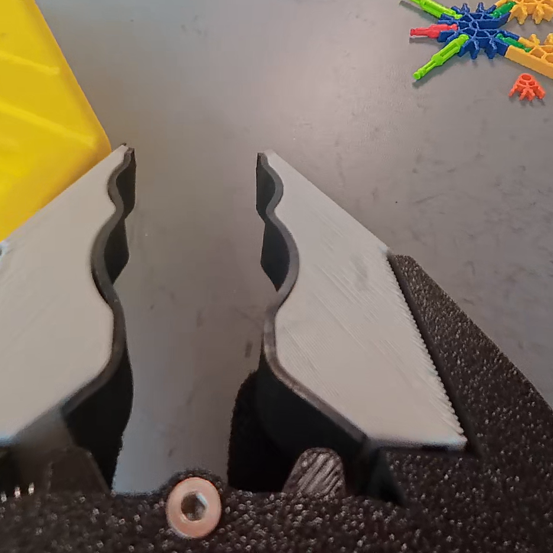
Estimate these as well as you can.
Hey, which is nearer the camera, the spot at pixel column 469, row 212 or the spot at pixel column 243, row 352? The spot at pixel column 243, row 352 is closer to the camera.
Please estimate how far the spot at pixel column 28, row 75 lies from the spot at pixel column 178, row 132. Just about 90 mm.
How far is the spot at pixel column 243, row 352 away from the spot at pixel column 469, row 212? 106 mm
Which object lies further away from the lens, the spot at pixel column 168, row 97 or the spot at pixel column 448, row 462? The spot at pixel column 168, row 97 is more distant.
Which lies at the greater depth: the spot at pixel column 28, row 75 or the spot at pixel column 474, row 51? That would be the spot at pixel column 474, row 51.
Determine whether the spot at pixel column 178, row 132 is positioned at a distance of less than 500 mm from the camera. (yes/no) Yes
